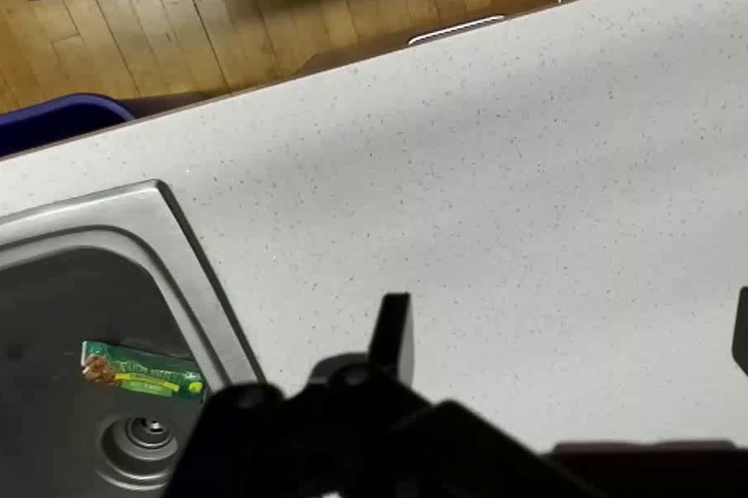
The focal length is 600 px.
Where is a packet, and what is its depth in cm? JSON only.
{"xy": [145, 371], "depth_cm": 64.6}
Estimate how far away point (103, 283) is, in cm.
62.5
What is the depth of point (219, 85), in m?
1.285
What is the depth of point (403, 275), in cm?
52.4
